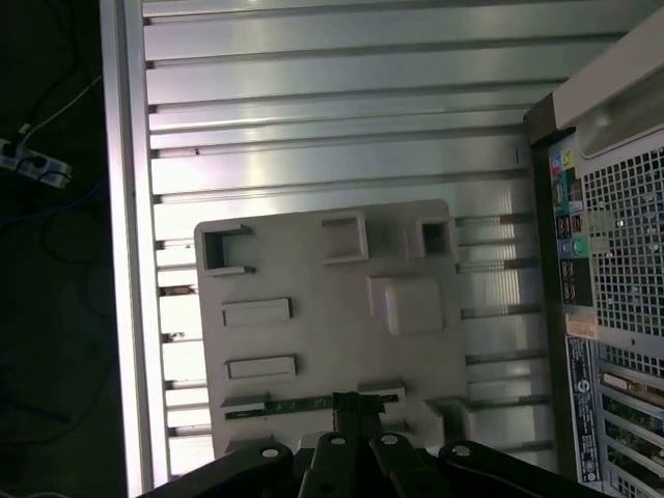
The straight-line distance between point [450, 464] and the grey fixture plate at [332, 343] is 9.3 in.
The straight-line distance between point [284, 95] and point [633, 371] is 13.5 in.
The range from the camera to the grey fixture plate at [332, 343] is 13.5 in.
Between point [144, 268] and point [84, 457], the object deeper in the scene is point [84, 457].
